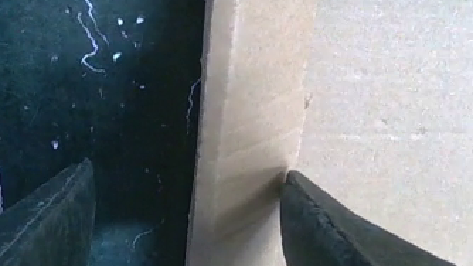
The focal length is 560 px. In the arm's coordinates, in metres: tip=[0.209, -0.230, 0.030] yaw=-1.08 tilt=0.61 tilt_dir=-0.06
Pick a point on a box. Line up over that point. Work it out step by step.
Box: at (429, 38)
Going straight down, the gripper lands at: (184, 183)
Gap right in the picture: about 0.068 m
Gap up in the picture: about 0.036 m
Picture right, in the arm's axes = (cos(yaw), sin(yaw)) = (cos(-1.08), sin(-1.08)) = (0.471, -0.882)
Picture up, in the arm's axes = (-sin(yaw), cos(yaw)) = (0.882, 0.471)
Move = gap right * picture right + gap up * picture up = 0.068 * (0.471, -0.882) + 0.036 * (0.882, 0.471) = (0.064, -0.043) m
Goal = tip + move = (0.209, -0.230) + (0.064, -0.043) = (0.273, -0.273) m
Distance to move = sqrt(0.064^2 + (-0.043)^2) = 0.077 m
Lined up before the move (within 0.02 m)? 0.077 >= 0.02, so no
